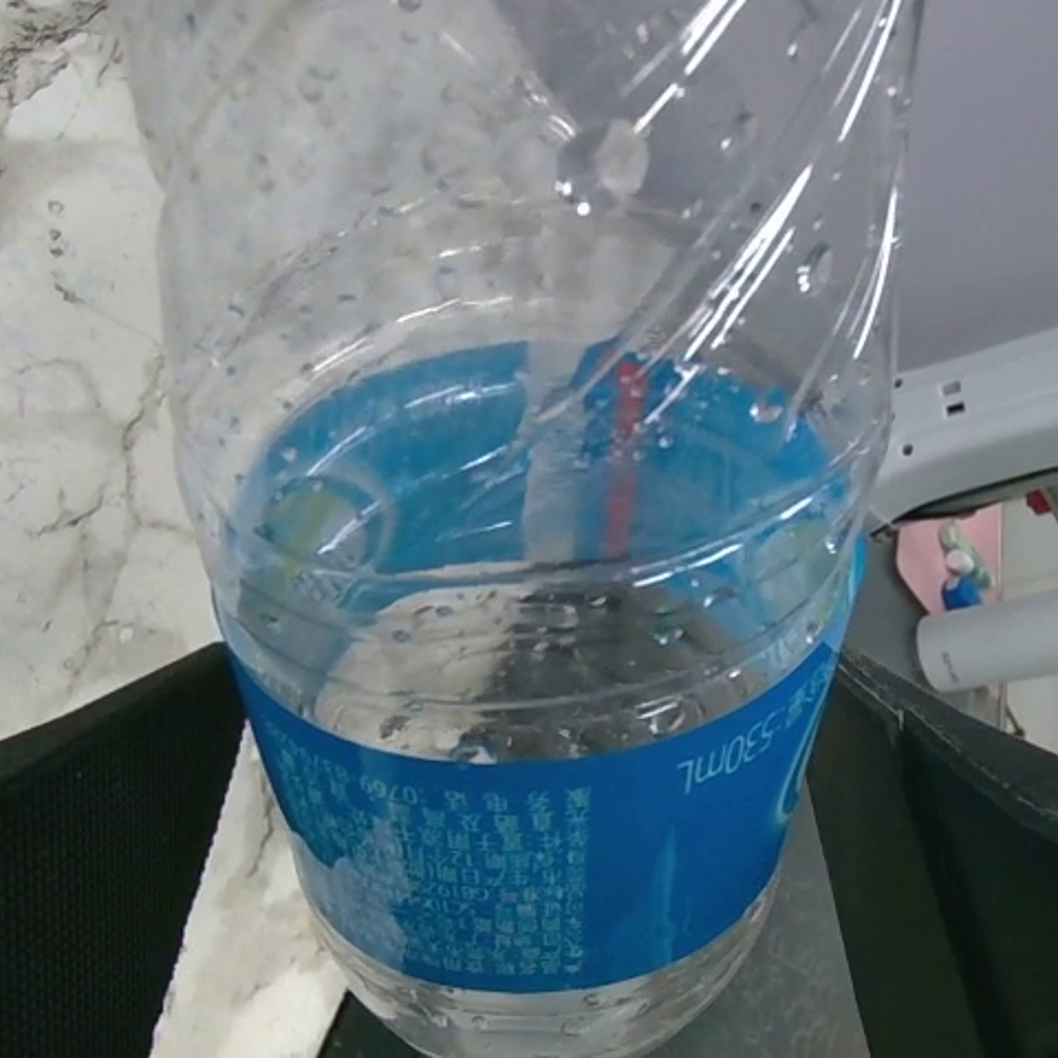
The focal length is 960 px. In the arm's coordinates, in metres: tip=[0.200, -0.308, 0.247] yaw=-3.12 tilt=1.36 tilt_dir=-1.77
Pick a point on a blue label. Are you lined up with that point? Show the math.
Blue label: at (525, 876)
Spot straight below the gripper: (2, 803)
Error right in the picture ≈ -0.040 m (as if seen from straight overhead; perspective puts the point's pixel right of the landing spot)
Error up in the picture ≈ -0.035 m
Picture right, in the arm's axes = (cos(yaw), sin(yaw)) = (cos(-3.12), sin(-3.12)) = (-1.000, -0.022)
Picture up, in the arm's axes = (-sin(yaw), cos(yaw)) = (0.022, -1.000)
Move = error right × picture right + error up × picture up = -0.040 × (-1.000, -0.022) + (-0.035) × (0.022, -1.000) = (0.039, 0.036) m
Goal = tip + move = (0.200, -0.308) + (0.039, 0.036) = (0.239, -0.272) m
Distance to move = √(0.039² + 0.036²) = 0.053 m
Lined up (within 0.02 m)? 0.053 ≥ 0.02, so no
